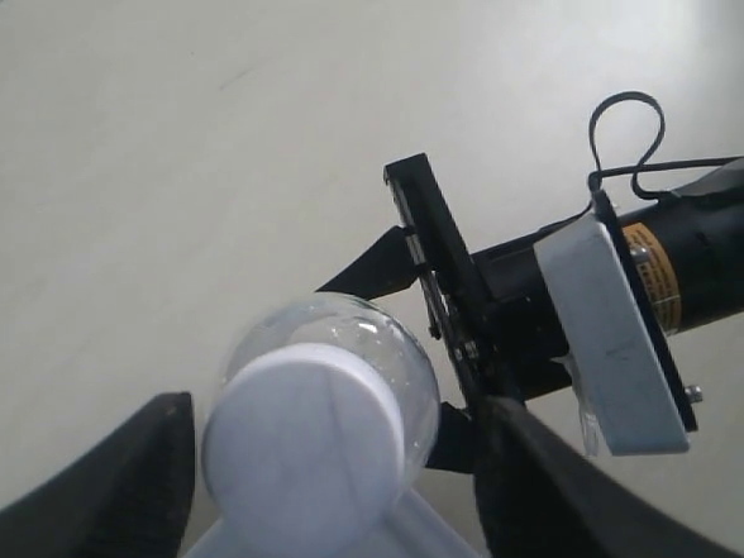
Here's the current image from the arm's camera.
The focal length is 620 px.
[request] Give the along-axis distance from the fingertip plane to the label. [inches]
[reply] 4.6 in.
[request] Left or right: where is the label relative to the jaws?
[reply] Right.
